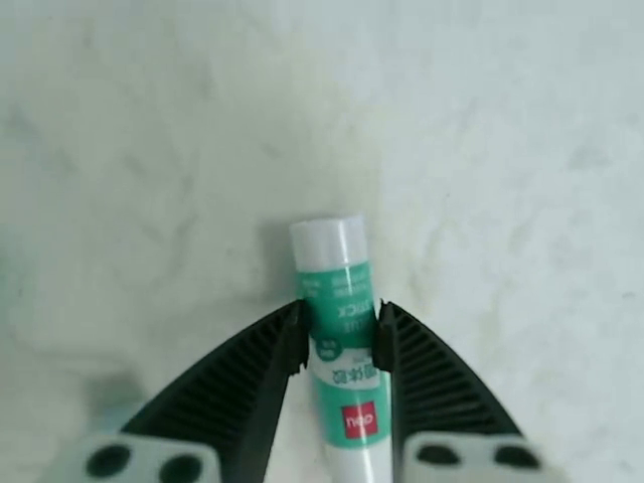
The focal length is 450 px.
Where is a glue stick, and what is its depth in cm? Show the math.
Pixel: (330, 248)
Edge pixels: (309, 357), (370, 348)
Size in the image = √((370 − 309)² + (357 − 348)²) = 62 px
Real size ≈ 1.9 cm
Distance = focal length × real size ÷ size in the image = 450 × 1.9 ÷ 62 = 13.8 cm
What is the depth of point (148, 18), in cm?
13.7
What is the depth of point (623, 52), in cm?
16.2
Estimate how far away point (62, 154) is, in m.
0.140
